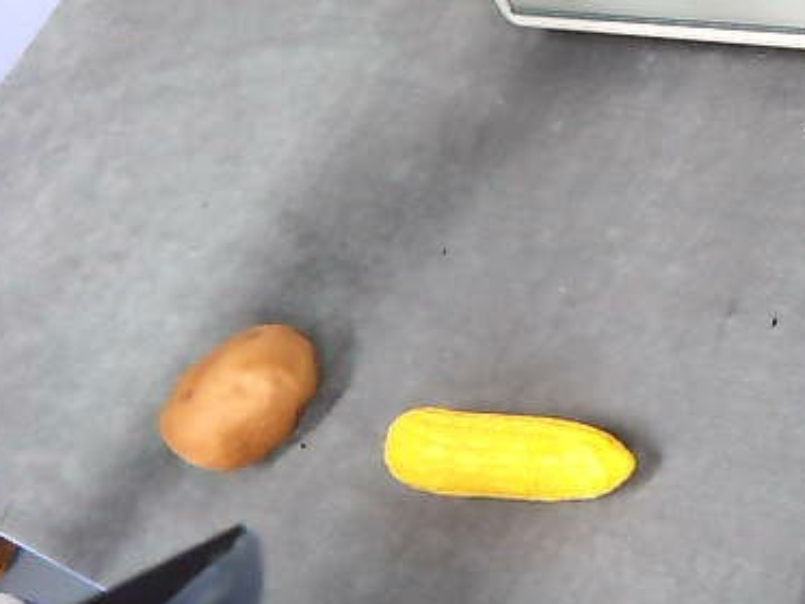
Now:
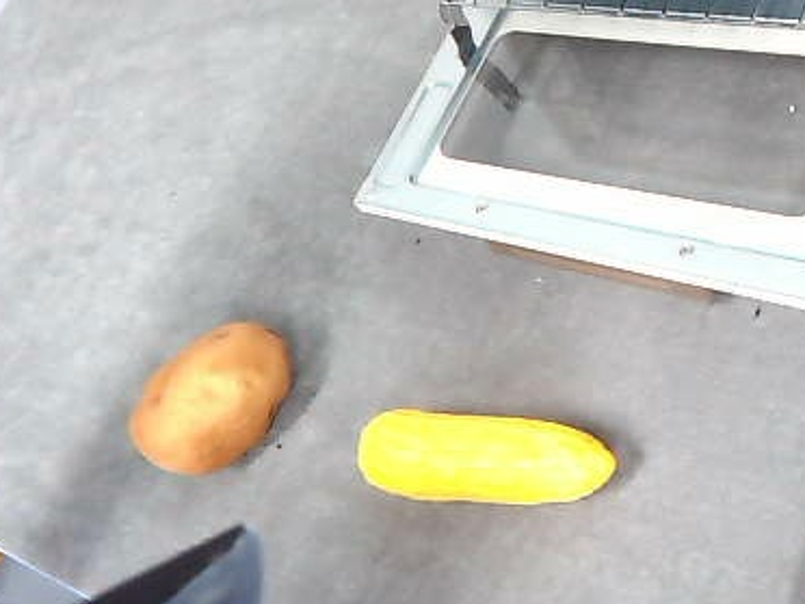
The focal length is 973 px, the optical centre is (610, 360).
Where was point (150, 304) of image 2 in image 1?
[179, 309]
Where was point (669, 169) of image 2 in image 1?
[690, 187]
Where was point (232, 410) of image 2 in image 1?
[261, 407]
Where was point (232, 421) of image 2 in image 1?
[260, 418]
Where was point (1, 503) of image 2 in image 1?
[23, 499]
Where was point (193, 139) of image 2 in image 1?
[226, 154]
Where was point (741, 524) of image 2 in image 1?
[756, 523]
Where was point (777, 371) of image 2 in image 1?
[793, 378]
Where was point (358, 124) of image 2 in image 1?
[388, 141]
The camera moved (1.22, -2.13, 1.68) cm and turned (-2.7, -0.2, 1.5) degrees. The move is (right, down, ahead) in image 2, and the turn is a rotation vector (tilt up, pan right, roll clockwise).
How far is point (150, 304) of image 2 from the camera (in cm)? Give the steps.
In image 1: (179, 309)
Lens distortion: small
With the camera's turn undone = (179, 309) rotated by (2.7, 0.2, -1.5) degrees = (180, 274)
Shift in x = 180 - 150 = 30 px
Pixels from centre = 180 - 610 = -430 px
Depth = (focal length * move right - pixels from centre * move ahead) / shift = (973 * 1.22 - (-430) * 1.68) / 30 = (1187.06 - (-722.4)) / 30 = 1909.46 / 30 = 63.6 cm
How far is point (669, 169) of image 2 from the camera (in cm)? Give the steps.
In image 1: (690, 187)
Lens distortion: small
With the camera's turn undone = (690, 187) rotated by (2.7, 0.2, -1.5) degrees = (689, 137)
Shift in y = 137 - 169 = -32 px
Pixels from centre = 137 - 360 = -223 px
Depth = (focal length * move down - pixels from centre * move ahead) / shift = (973 * (-2.13) - (-223) * 1.68) / (-32) = (-2072.49 - (-374.64)) / (-32) = -1697.85 / (-32) = 53.1 cm
